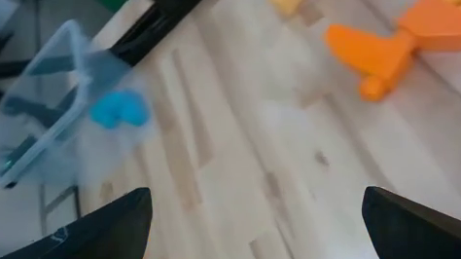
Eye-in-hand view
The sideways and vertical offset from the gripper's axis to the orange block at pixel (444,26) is 18 cm to the right and 6 cm up.
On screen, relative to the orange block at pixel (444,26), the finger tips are lower.
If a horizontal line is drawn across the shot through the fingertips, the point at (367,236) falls below it.
